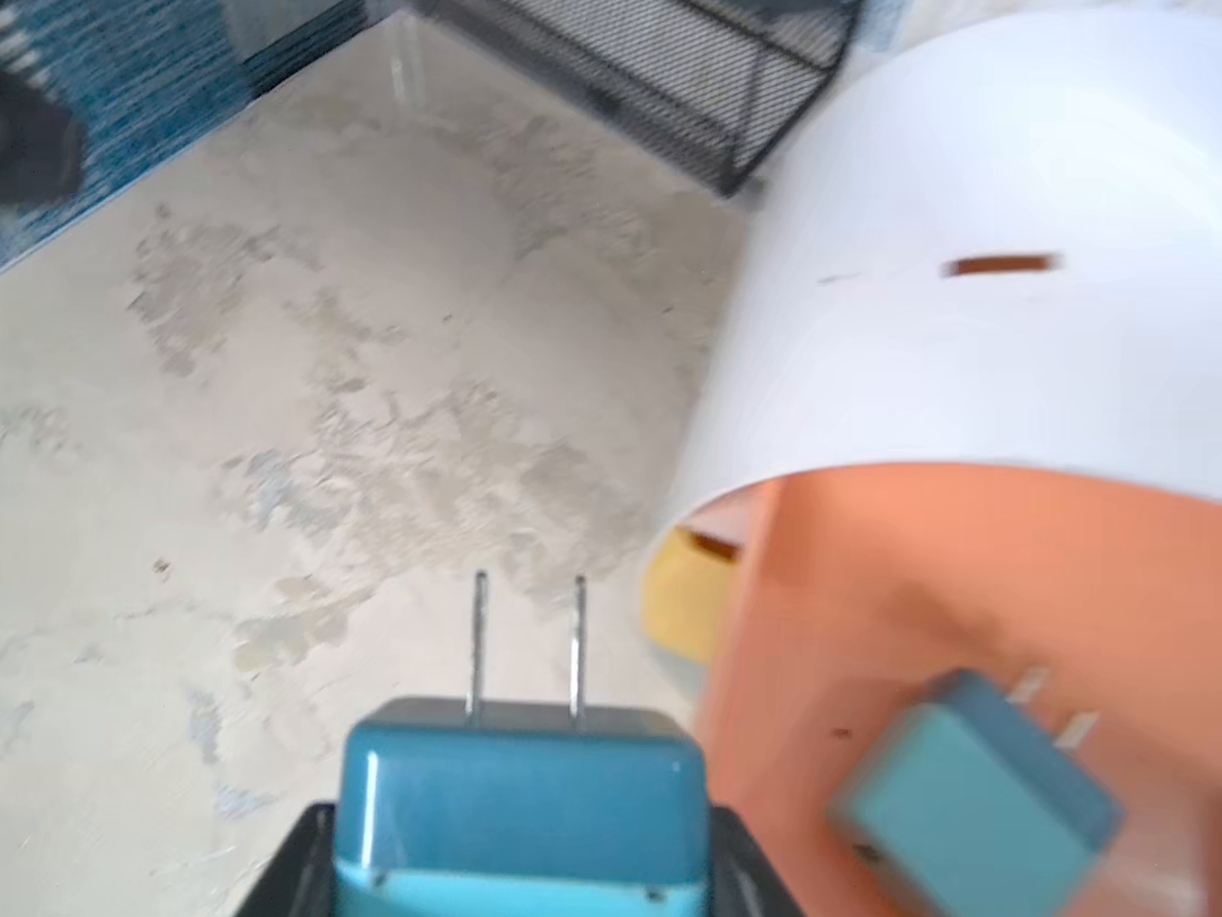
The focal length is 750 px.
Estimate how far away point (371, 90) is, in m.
0.600
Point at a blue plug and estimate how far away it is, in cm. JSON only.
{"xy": [980, 825], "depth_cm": 16.6}
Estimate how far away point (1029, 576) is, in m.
0.211
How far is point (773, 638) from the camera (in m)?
0.208
